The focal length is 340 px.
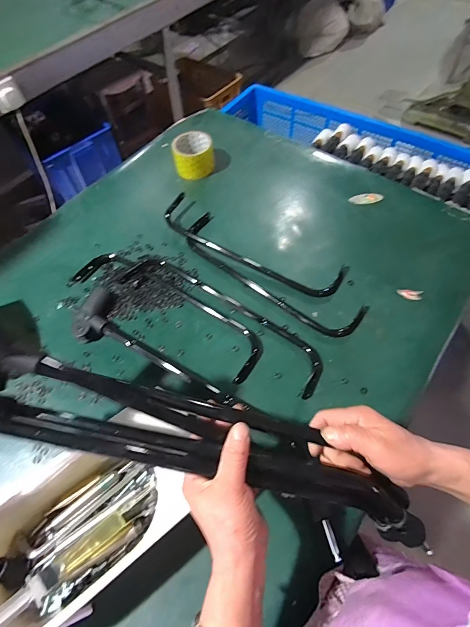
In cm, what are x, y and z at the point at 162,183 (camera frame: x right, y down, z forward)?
(-15.7, -27.9, 73.1)

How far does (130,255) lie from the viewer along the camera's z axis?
25.55 inches

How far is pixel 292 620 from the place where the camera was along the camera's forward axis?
14.61 inches

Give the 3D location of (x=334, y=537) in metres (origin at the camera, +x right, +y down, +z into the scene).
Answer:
(0.118, 0.265, 0.403)

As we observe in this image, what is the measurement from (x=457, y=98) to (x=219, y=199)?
205.1 centimetres

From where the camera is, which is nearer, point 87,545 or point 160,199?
point 87,545

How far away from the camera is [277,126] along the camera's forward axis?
54.79 inches

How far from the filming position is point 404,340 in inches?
21.40

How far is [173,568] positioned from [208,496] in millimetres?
236

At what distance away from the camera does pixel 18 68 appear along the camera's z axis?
1.241 meters

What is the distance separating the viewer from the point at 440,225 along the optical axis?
639mm

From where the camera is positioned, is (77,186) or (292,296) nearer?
(292,296)

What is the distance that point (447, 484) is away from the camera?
32.1 cm

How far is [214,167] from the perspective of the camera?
751 mm

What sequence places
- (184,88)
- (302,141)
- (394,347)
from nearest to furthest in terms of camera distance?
(394,347)
(302,141)
(184,88)

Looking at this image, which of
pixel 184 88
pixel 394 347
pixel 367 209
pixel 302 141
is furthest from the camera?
pixel 184 88

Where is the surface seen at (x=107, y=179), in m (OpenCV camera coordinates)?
(-0.284, -0.297, 0.757)

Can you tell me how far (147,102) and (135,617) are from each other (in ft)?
6.182

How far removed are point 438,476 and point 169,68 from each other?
1808 millimetres

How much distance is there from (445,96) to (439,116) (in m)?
0.102

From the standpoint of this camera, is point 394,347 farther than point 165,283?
No

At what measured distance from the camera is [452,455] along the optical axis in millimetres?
322

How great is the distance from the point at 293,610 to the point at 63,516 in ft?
0.953
